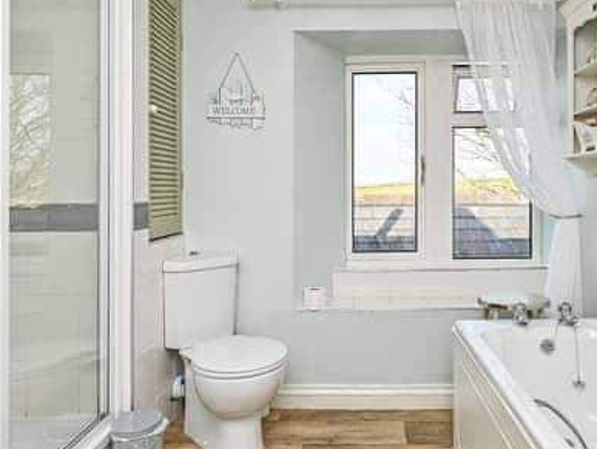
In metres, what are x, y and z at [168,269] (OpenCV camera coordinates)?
(-0.57, 0.20, 2.41)

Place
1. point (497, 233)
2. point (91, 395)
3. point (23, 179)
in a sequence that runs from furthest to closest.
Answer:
point (497, 233), point (91, 395), point (23, 179)

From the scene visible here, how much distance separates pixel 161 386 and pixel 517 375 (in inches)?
61.1

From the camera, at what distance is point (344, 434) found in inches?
94.2

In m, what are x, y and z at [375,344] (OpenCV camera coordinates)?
(0.40, 0.61, 2.62)

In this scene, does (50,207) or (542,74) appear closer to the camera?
(50,207)

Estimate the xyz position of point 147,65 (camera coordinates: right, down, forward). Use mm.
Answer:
(-625, -672, 2190)

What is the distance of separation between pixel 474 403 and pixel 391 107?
1.79 m

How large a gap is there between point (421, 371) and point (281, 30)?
1882 mm

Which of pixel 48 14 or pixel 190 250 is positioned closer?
pixel 48 14

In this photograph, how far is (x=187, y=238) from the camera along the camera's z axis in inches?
106

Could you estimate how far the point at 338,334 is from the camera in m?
2.64

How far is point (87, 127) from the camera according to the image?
78.4 inches

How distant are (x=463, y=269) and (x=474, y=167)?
608 millimetres

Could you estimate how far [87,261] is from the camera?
2.02 meters

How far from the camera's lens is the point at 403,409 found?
260 cm

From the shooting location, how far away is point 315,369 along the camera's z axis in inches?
105

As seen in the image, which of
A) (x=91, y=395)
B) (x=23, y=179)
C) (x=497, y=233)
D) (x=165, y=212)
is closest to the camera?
(x=23, y=179)

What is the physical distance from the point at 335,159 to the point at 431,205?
2.08ft

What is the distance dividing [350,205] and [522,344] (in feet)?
4.42

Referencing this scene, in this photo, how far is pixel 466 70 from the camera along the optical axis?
113 inches

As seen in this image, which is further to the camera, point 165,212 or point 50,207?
point 165,212

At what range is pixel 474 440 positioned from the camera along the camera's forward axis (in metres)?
1.79
